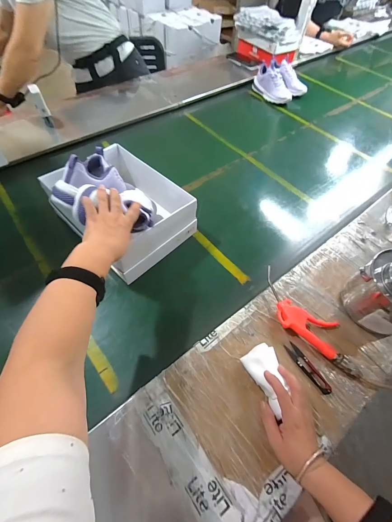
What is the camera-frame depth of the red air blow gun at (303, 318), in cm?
50.6
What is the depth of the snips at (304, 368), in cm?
46.8
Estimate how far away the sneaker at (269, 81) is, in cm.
107.7
